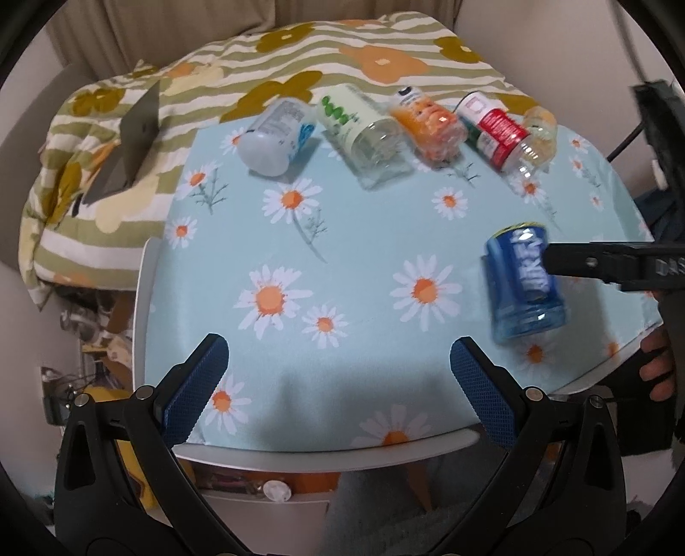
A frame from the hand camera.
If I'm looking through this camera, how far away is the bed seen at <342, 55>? Approx. 64.7 centimeters
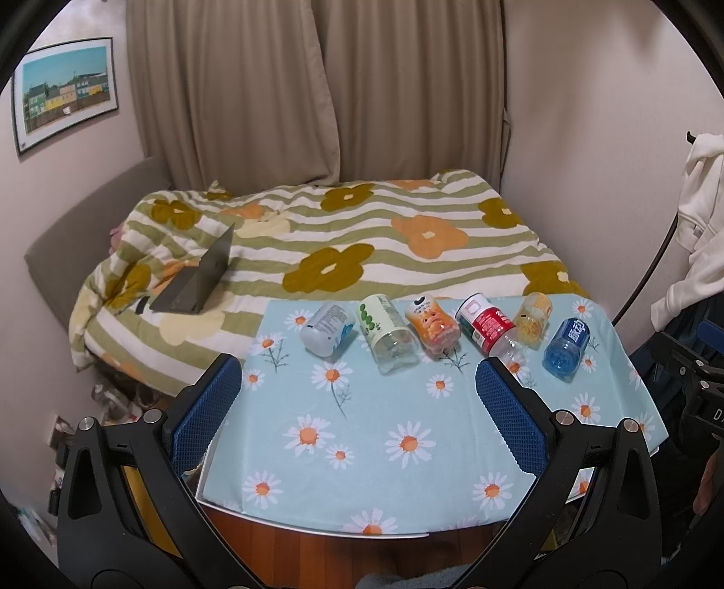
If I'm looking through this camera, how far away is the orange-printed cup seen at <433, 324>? Approx. 39.9 centimeters
